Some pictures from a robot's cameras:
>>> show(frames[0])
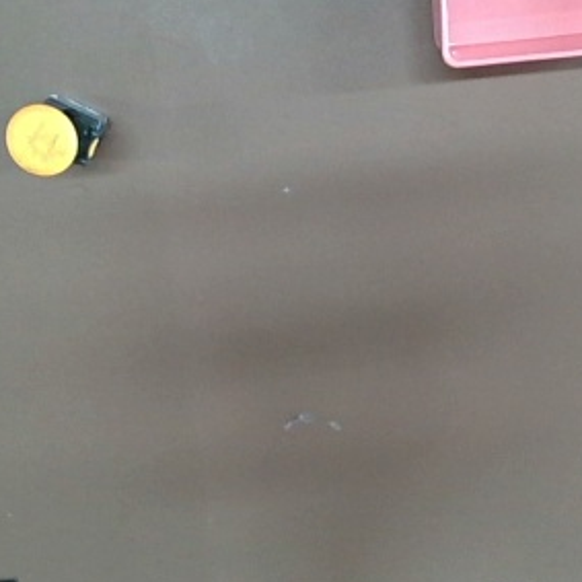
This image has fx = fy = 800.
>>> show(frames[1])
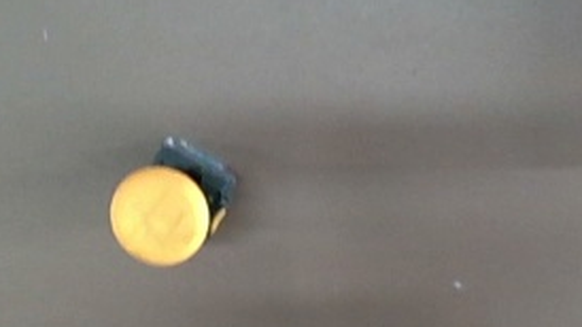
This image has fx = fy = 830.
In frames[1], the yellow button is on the left.
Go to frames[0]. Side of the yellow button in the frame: left.
